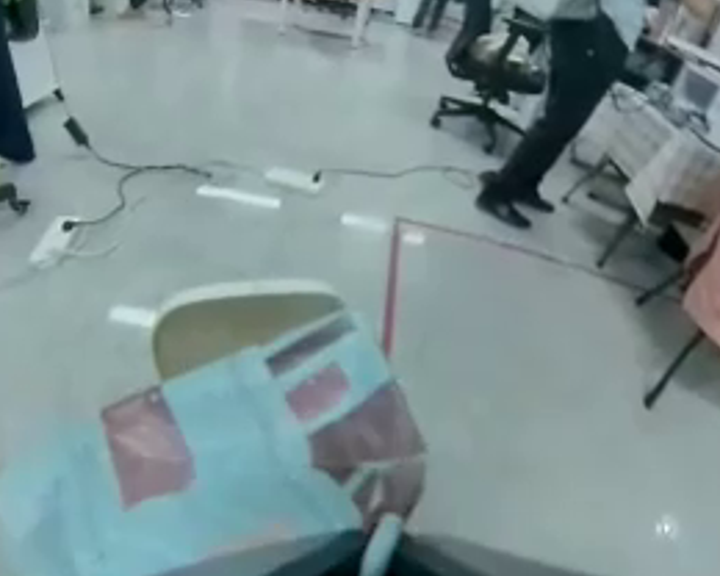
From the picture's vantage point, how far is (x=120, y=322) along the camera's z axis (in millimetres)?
1018

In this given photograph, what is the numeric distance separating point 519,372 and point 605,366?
363mm

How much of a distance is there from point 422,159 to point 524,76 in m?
0.79

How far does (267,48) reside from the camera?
3.05 meters

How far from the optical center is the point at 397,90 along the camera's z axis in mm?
2802

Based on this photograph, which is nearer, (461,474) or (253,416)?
(253,416)

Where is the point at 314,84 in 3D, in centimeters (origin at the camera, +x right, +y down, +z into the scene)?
(-29.4, -131.5, 257.4)

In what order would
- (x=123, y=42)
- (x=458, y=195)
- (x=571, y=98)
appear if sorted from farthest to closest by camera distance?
(x=123, y=42) > (x=458, y=195) > (x=571, y=98)

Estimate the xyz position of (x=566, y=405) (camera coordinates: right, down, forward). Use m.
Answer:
(0.605, 0.338, 1.112)

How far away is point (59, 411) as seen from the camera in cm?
81.0

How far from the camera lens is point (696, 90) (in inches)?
56.13

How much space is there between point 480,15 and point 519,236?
1382mm

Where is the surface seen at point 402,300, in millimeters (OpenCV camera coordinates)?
(133, 37, 1285)

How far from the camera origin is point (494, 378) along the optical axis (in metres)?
1.14

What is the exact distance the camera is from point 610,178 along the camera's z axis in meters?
2.55

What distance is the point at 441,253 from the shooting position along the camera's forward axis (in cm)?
151.2

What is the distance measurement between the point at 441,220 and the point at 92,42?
306.8cm

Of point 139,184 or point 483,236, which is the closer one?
point 139,184

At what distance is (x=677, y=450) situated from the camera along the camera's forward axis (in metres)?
1.06

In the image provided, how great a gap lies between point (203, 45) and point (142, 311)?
8.886 feet

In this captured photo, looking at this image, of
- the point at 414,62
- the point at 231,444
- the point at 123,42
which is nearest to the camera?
the point at 231,444

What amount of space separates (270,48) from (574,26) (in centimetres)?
253.7

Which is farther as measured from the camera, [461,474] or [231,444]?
[461,474]
